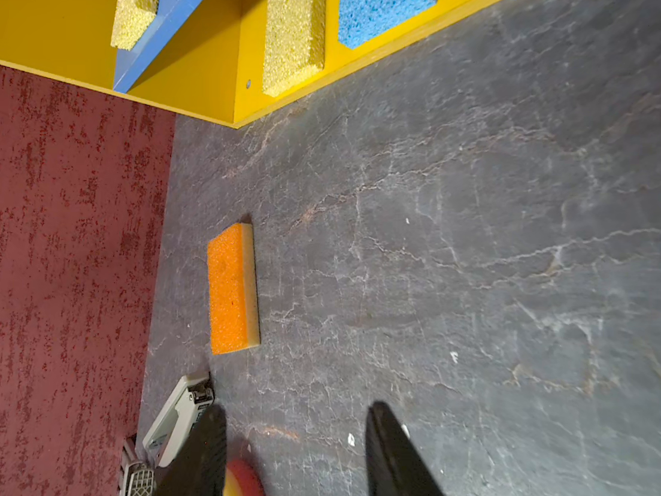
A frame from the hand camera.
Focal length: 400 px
**Question:** How far is the orange sponge at <232, 289> located from the point at <190, 294> (centimetres)? Roughly is fine.
**Answer:** 16 centimeters.

**Question:** what is distance of the orange sponge at <232, 289> to the camera
Measure in centimetres. Roughly is fine.
**Answer:** 41 centimeters.

**Question:** The point at <365, 183> — depth (centimetres)? Roughly is fine.
**Answer:** 30 centimeters.

**Question:** Would you say the point at <85, 43> is behind the point at <475, 42>, depth-wise, from the camera's view? (Y/N)
**Answer:** Y.

